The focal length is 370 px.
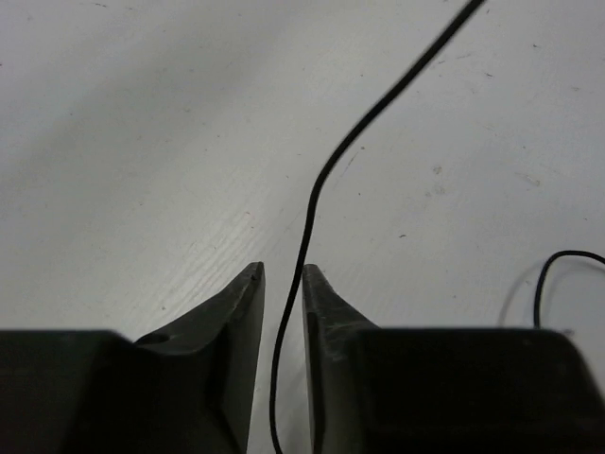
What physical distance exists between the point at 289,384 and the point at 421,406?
151 mm

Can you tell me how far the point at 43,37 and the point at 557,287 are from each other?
0.45 m

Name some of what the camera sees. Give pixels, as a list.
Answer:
- cable (317, 188)

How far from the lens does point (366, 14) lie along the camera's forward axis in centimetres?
31.9

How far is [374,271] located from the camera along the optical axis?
195mm

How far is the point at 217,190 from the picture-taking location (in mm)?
232

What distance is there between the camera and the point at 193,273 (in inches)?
8.00

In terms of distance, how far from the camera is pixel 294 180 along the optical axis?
0.23m

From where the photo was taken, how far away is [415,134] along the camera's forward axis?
242 millimetres

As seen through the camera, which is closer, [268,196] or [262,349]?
[262,349]

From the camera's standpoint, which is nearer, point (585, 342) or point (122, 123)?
point (585, 342)

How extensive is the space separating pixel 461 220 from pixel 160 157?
195mm

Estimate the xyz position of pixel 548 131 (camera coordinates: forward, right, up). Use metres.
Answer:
(0.234, 0.161, 0.063)

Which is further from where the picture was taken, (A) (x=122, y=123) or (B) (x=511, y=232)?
(A) (x=122, y=123)

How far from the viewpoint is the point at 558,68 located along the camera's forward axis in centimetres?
26.3

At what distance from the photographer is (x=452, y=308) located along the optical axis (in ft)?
0.59

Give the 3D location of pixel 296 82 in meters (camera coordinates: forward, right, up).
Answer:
(0.279, 0.001, 0.112)

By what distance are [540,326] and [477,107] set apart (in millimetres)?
151
